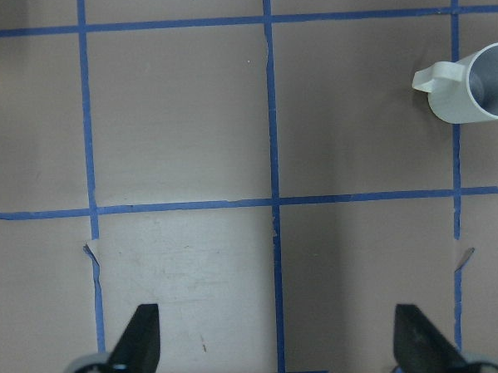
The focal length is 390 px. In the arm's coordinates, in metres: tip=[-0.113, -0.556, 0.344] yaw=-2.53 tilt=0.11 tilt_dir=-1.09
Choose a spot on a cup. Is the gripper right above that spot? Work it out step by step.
Cup: pixel (466, 90)
Spot straight below the gripper: (252, 216)
Error right in the picture ≈ 0.229 m
Error up in the picture ≈ 0.141 m
Picture right, in the arm's axes = (cos(yaw), sin(yaw)) = (cos(-2.53), sin(-2.53)) = (-0.819, -0.574)
Picture up, in the arm's axes = (-sin(yaw), cos(yaw)) = (0.574, -0.819)
Move = error right × picture right + error up × picture up = 0.229 × (-0.819, -0.574) + 0.141 × (0.574, -0.819) = (-0.107, -0.247) m
Goal = tip + move = (-0.113, -0.556) + (-0.107, -0.247) = (-0.220, -0.803) m
Distance to move = √((-0.107)² + (-0.247)²) = 0.269 m
Lined up (within 0.02 m)? 0.269 ≥ 0.02, so no
